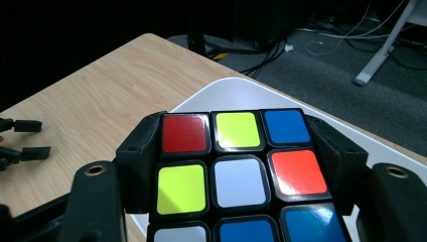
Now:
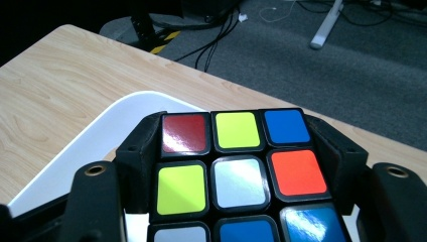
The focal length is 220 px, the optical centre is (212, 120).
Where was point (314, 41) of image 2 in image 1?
[359, 78]
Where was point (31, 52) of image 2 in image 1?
[121, 51]
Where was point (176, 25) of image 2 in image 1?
[225, 47]
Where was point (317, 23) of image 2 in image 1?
[364, 61]
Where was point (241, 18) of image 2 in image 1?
[287, 48]
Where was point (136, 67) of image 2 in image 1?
[203, 71]
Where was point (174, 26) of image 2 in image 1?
[222, 48]
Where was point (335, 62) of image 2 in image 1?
[379, 100]
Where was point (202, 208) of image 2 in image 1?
moved
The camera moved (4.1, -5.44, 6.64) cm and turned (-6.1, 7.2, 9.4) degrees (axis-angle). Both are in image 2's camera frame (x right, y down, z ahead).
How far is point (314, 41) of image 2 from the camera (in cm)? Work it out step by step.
Match in image 1: (359, 78)
Lens distortion: small
Without the rotation = (359, 78) rotated by (6.1, -7.2, -9.4) degrees = (316, 36)
Shift in y = 36 − 41 = -5 px, too small to triangulate
Depth by eye ≈ 133.2 cm
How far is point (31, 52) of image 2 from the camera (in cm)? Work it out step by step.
Match in image 1: (121, 51)
Lens distortion: small
Without the rotation = (121, 51) rotated by (6.1, -7.2, -9.4) degrees = (69, 39)
Shift in x = 69 − 31 = 38 px
Pixels from centre = 69 − 212 = -143 px
Depth = (focal length × move right − pixels from centre × move ahead) ÷ shift = (220 × 4.1 − (-143) × 6.64) ÷ 38 = (902 − (-949.52)) ÷ 38 = 1851.52 ÷ 38 = 48.7 cm
